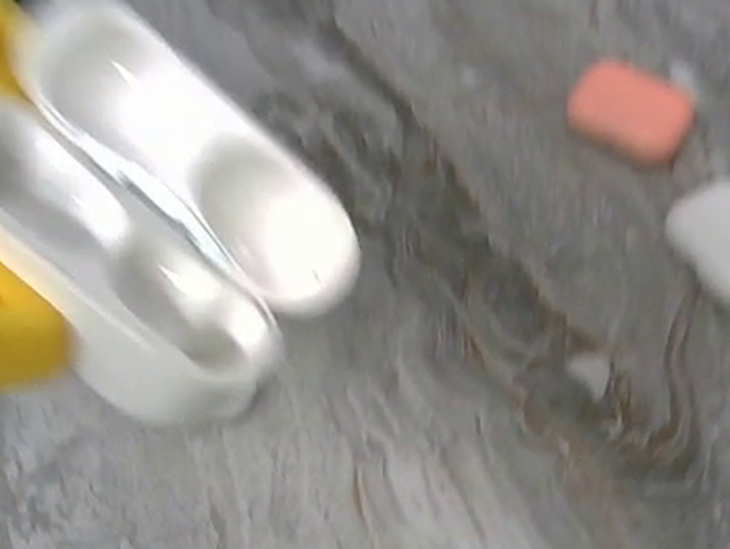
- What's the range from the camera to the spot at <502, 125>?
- 16.5 in
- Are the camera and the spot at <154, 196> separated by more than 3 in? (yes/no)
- Yes
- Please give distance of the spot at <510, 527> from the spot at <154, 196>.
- 8.9 in
